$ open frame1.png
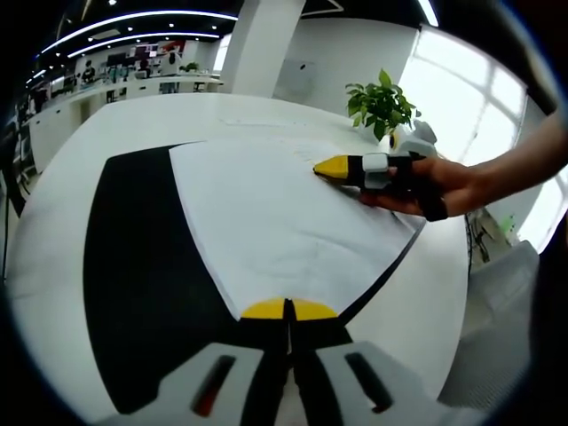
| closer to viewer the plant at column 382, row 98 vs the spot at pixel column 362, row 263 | the spot at pixel column 362, row 263 |
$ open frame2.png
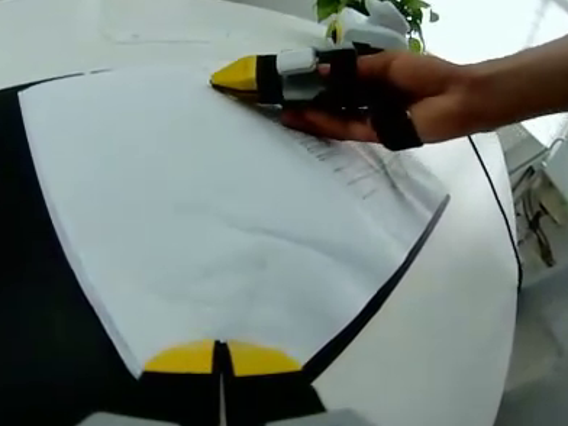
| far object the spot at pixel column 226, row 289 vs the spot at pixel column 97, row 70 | the spot at pixel column 97, row 70 |
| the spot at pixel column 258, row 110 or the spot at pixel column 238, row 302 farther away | the spot at pixel column 258, row 110 |
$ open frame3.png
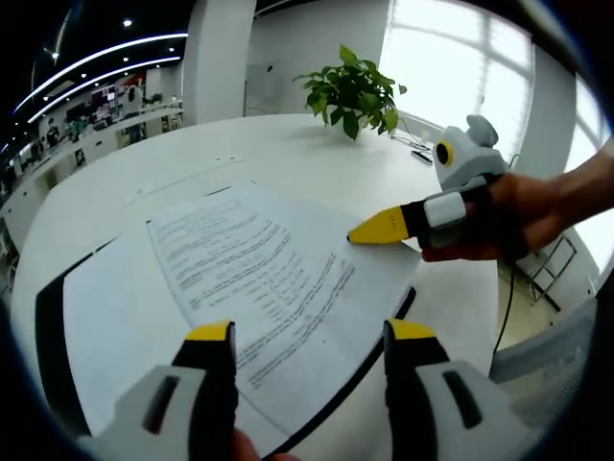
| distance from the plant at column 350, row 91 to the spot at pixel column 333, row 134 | 179 mm |
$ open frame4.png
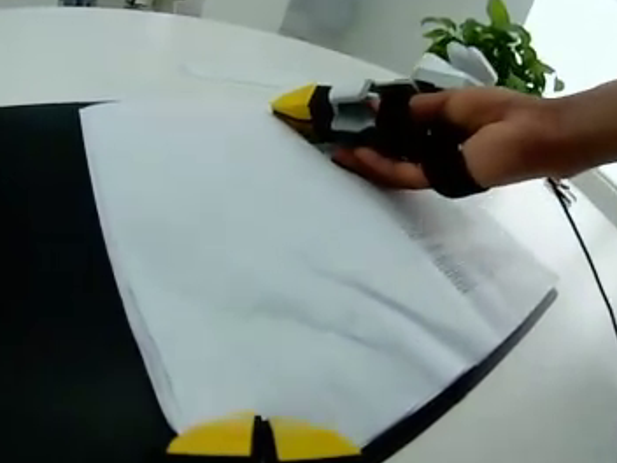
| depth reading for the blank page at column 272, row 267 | 184 mm |
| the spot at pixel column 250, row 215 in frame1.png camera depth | 178 mm |
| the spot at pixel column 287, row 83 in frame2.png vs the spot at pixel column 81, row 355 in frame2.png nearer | the spot at pixel column 81, row 355 in frame2.png |
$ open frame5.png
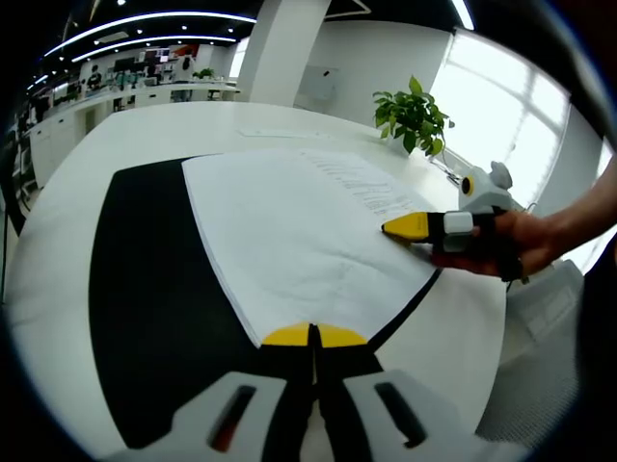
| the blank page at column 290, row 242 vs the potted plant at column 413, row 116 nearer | the blank page |
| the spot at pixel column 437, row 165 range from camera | 1123 mm |
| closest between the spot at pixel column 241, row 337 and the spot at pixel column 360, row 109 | the spot at pixel column 241, row 337 |
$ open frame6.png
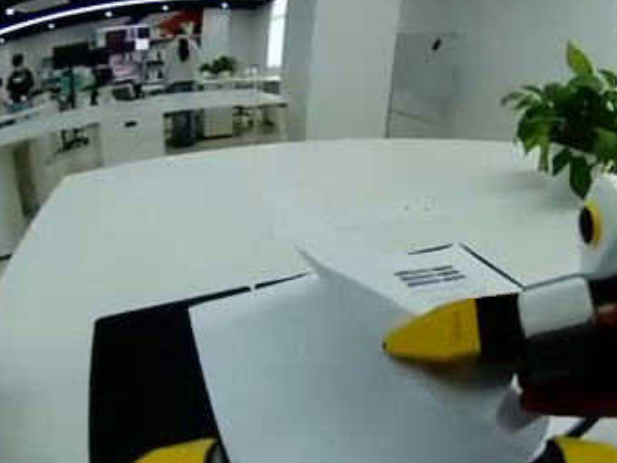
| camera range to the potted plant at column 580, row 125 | 702 mm |
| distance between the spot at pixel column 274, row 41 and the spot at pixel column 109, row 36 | 3448 mm |
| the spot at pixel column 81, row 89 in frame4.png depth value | 279 mm |
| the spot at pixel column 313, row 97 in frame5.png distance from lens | 2882 mm |
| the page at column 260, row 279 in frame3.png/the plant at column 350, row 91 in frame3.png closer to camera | the page |
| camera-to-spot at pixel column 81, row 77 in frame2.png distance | 226 mm |
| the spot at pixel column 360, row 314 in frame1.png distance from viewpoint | 131 mm |
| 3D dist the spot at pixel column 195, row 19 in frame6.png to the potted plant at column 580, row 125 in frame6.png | 7557 mm |
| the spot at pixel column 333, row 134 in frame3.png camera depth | 684 mm |
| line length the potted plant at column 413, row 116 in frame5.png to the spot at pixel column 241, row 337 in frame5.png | 943 mm |
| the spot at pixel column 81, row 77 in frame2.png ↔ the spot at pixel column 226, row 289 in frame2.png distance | 250 mm |
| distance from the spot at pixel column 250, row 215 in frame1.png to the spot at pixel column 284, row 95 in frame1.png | 3628 mm |
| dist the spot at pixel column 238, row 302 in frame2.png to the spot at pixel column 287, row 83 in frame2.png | 178 mm |
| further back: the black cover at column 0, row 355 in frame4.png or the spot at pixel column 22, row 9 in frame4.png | the spot at pixel column 22, row 9 in frame4.png |
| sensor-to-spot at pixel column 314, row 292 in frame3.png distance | 180 mm |
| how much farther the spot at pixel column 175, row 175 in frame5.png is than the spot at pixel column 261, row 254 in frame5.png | 52 mm |
